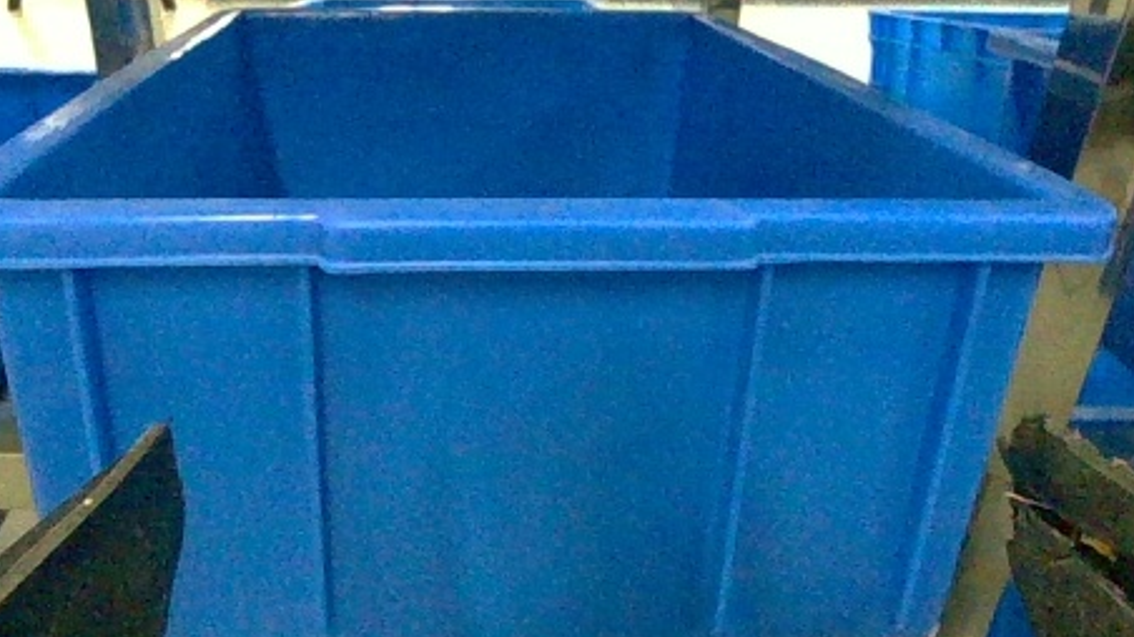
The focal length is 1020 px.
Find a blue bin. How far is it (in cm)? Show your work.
Pixel: (450, 274)
Edges: (4, 345), (1025, 310)
Span in pixels = sqrt((1025 - 4)^2 + (345 - 310)^2) = 1022 px
Real span ≈ 31.3 cm
Distance from the camera = focal length * real span / span in pixels = 1020 * 31.3 / 1022 = 31.2 cm
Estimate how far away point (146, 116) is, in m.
0.46
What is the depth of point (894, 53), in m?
1.07
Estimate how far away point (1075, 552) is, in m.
0.09
